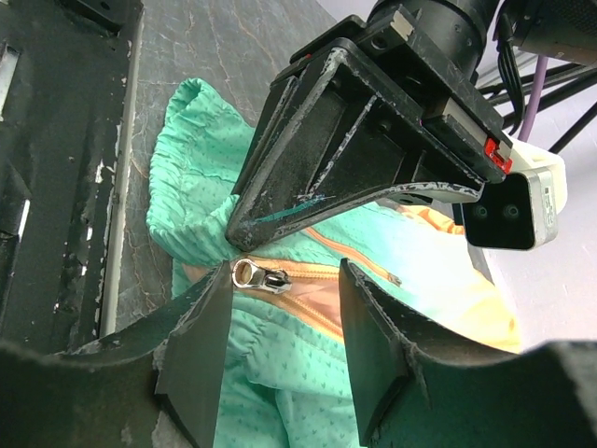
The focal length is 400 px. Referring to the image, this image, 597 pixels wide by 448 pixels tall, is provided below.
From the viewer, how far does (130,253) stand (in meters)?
0.216

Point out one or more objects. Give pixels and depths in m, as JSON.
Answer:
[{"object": "zip slider", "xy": [258, 275], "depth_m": 0.157}]

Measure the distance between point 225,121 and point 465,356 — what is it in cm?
24.6

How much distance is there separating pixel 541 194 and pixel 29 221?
24.9 centimetres

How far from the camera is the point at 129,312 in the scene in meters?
0.202

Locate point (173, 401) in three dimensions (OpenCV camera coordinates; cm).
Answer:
(-2.3, 3.3, 7.4)

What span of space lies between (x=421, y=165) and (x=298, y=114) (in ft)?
0.212

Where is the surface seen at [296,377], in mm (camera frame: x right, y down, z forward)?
(-1, 65, 171)

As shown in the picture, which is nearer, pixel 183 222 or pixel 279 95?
pixel 279 95

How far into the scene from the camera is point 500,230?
221mm

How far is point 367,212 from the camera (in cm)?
41.0

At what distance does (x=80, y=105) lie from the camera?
227 millimetres

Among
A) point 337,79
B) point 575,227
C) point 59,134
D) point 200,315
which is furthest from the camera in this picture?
point 575,227

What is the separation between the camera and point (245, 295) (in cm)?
16.5

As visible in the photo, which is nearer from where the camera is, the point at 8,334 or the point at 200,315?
the point at 200,315

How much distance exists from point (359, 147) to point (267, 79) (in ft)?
0.880

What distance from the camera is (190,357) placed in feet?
0.286

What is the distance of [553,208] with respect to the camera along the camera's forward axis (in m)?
0.210
